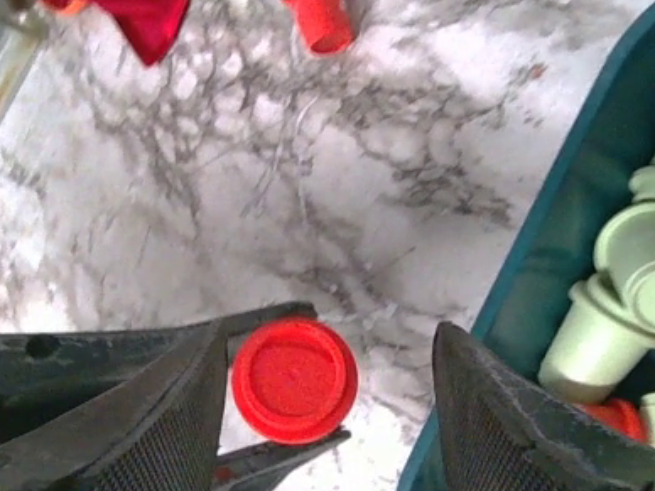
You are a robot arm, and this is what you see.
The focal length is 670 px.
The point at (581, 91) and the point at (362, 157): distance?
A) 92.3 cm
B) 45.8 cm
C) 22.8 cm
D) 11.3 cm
D) 11.3 cm
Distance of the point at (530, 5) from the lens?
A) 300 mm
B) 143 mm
A) 300 mm
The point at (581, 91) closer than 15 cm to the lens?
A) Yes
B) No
B) No
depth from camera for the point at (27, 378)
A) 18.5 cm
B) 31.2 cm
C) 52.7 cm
A) 18.5 cm
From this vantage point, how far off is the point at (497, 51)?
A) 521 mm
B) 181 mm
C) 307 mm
C) 307 mm
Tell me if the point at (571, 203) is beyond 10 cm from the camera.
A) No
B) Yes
B) Yes
